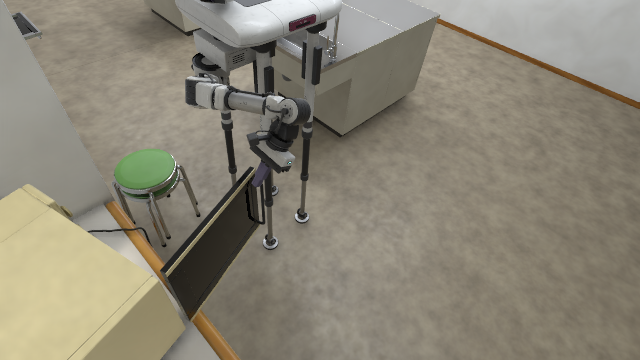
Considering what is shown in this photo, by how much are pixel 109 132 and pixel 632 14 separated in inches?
188.92

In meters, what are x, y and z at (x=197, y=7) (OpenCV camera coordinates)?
(-0.419, -0.590, 1.195)

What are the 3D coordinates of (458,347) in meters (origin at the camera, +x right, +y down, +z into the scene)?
(0.738, 0.892, 1.862)

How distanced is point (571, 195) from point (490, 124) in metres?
0.904

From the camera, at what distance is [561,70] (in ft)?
12.890

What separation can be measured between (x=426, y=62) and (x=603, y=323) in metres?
2.901

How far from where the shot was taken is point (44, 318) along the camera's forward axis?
689mm

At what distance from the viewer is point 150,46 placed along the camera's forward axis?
144.72 inches

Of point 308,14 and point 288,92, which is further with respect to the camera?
point 288,92

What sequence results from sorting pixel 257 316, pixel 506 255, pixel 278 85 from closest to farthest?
pixel 257 316
pixel 506 255
pixel 278 85

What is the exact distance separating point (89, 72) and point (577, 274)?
167.55 inches

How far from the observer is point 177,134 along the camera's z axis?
2801 millimetres

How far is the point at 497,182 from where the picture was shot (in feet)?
8.939

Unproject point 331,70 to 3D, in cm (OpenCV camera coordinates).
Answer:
(7.3, -69.2, 220.9)

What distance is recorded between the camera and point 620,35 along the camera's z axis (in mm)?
3441

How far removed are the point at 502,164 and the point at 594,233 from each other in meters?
0.781

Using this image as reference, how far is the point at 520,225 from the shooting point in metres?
2.455

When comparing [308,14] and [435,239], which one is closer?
[308,14]

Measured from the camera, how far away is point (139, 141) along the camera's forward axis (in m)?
2.713

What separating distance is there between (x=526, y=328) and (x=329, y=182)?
1.495 metres

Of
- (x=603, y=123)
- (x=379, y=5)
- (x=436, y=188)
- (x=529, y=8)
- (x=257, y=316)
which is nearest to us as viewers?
(x=257, y=316)

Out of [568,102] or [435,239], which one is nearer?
[435,239]

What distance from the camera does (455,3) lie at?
4386 millimetres
